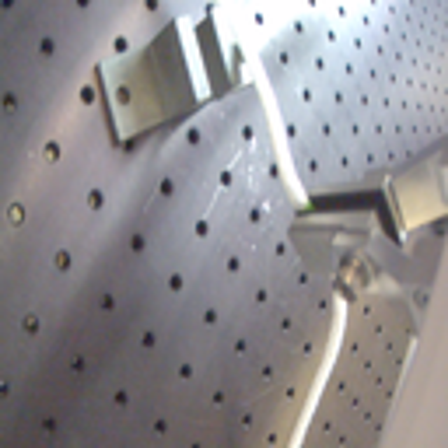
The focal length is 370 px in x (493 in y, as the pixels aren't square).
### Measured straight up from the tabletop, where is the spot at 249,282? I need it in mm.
0 mm

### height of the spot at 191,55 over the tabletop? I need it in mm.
28 mm

